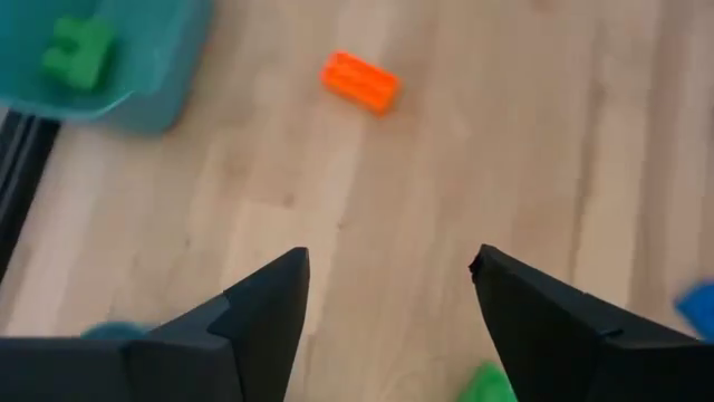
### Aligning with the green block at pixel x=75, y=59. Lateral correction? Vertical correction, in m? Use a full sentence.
Lining the jaws up with the green block at pixel x=75, y=59 requires a translation of 0.265 m left and 0.068 m up.

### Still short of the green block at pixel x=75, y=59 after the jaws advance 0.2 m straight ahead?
yep

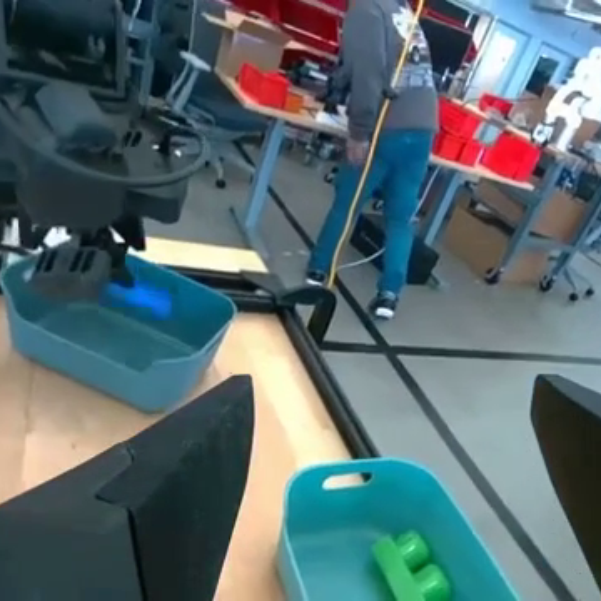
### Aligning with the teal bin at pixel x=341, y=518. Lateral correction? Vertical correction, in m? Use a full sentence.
Lining the jaws up with the teal bin at pixel x=341, y=518 requires a translation of 0.012 m left and 0.273 m down.

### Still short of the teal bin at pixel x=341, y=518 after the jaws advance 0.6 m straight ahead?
nope

